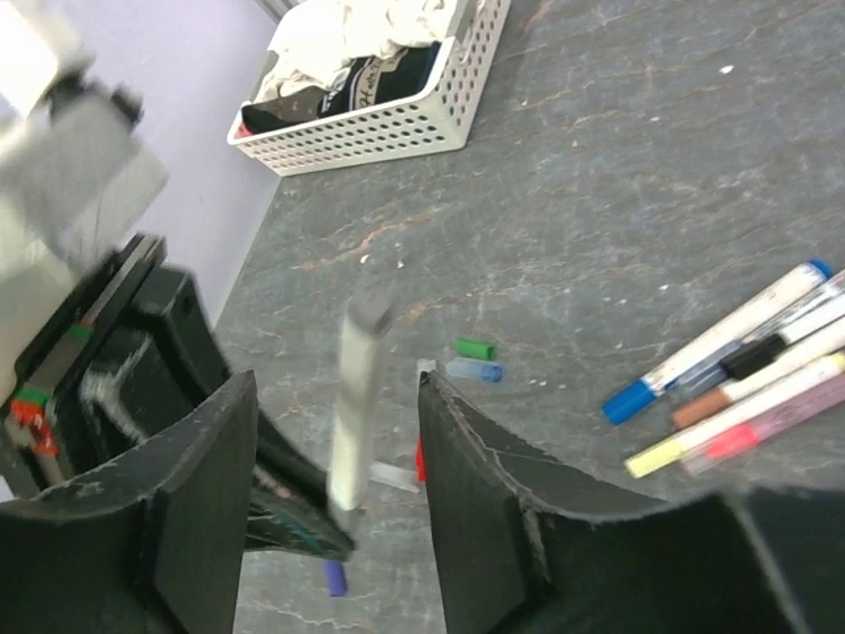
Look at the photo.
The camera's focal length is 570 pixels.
**Question:** At what distance from the camera does the blue cap at [637, 396] appear? I need it in cm.
**Answer:** ~34.4 cm

**Question:** Is the blue cap at [637, 396] on the gripper's right or left side?
**Answer:** right

